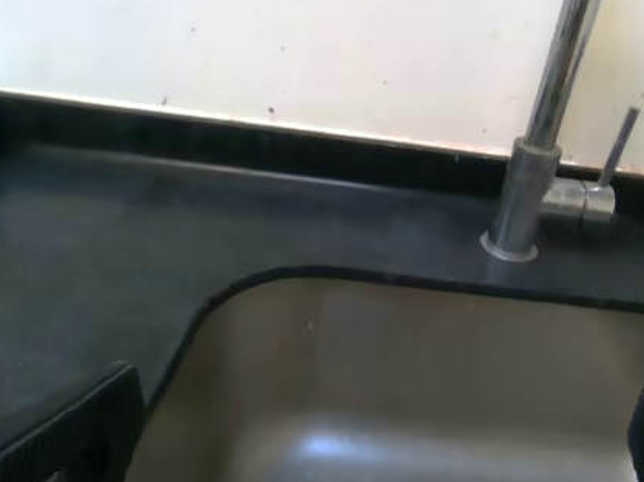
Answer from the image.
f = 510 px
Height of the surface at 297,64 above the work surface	4 inches
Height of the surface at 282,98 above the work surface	3 inches
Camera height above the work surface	9 inches
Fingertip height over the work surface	6 inches
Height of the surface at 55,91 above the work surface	2 inches
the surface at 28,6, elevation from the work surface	5 inches
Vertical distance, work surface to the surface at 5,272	0 inches
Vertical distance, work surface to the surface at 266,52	4 inches
